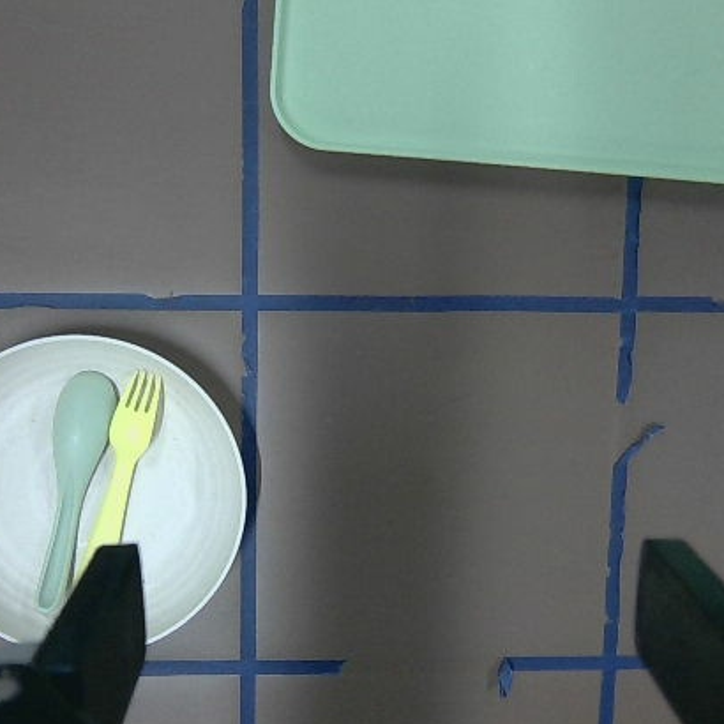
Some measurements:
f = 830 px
Prompt: Suppose I mirror this picture across its vertical axis. Would the mint-green tray near (680, 60) then appear on the left or right? Return JSON.
Response: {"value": "left"}

Prompt: Which side of the image, left or right, is nearer to the mint-green tray near (680, 60)? Return JSON.
Response: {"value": "right"}

